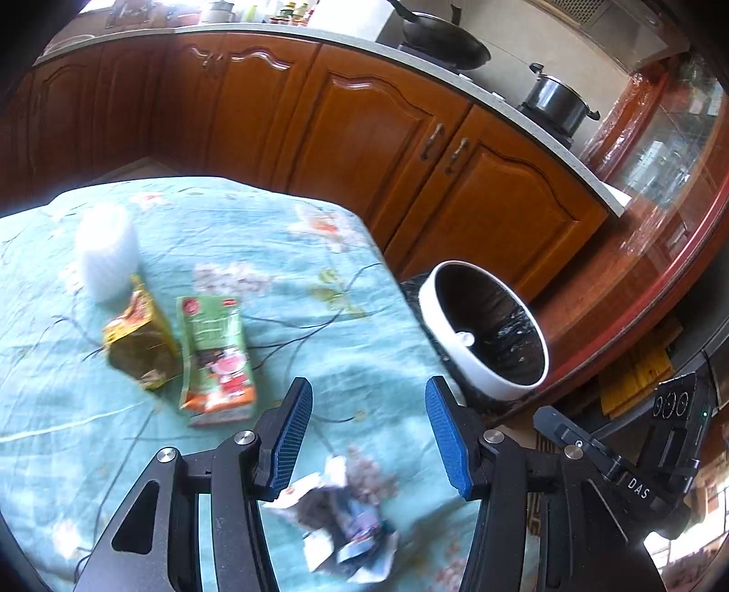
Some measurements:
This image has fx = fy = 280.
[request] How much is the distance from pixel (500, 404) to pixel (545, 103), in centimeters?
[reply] 89.5 cm
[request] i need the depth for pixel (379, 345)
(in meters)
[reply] 0.256 m
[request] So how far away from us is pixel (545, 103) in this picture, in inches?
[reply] 22.1 in
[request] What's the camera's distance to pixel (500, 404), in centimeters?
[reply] 28.1 cm
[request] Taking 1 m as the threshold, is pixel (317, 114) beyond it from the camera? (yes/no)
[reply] no
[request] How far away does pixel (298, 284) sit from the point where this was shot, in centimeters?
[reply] 26.3 cm
